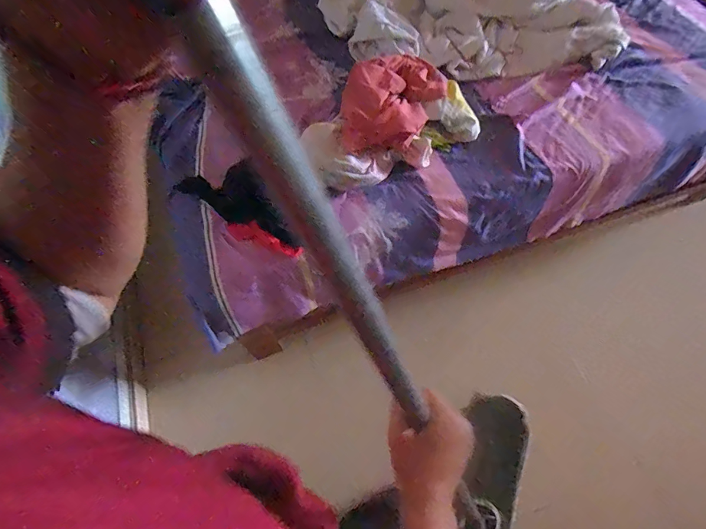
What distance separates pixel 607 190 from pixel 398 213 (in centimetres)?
61.2

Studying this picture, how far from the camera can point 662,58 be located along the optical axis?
3.823ft

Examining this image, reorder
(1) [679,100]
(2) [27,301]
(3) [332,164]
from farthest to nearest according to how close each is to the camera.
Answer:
(1) [679,100]
(3) [332,164]
(2) [27,301]

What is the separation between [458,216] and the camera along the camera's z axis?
0.994 meters

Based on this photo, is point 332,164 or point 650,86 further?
point 650,86

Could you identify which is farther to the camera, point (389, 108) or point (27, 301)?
point (389, 108)

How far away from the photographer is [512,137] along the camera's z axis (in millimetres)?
1074

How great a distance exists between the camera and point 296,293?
3.595 ft

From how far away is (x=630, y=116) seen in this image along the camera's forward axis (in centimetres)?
108.1

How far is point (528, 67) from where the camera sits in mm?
1182

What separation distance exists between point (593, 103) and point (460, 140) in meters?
0.390

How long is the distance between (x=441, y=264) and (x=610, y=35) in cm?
82.6

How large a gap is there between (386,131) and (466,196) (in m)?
0.253

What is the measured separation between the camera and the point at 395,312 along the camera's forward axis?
1.246 meters

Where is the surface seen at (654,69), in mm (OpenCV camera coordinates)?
(850, -548, 1138)

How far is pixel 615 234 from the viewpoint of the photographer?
1.368m

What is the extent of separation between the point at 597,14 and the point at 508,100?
406 mm

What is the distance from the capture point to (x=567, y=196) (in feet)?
3.536

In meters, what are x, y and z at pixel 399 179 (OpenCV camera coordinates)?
(0.117, -0.215, 1.017)

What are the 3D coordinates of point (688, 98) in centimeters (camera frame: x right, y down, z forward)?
(89.6, -44.2, 107.9)

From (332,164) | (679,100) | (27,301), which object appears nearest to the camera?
(27,301)

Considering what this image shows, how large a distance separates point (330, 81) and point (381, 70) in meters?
0.348

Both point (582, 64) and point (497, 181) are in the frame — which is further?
point (582, 64)
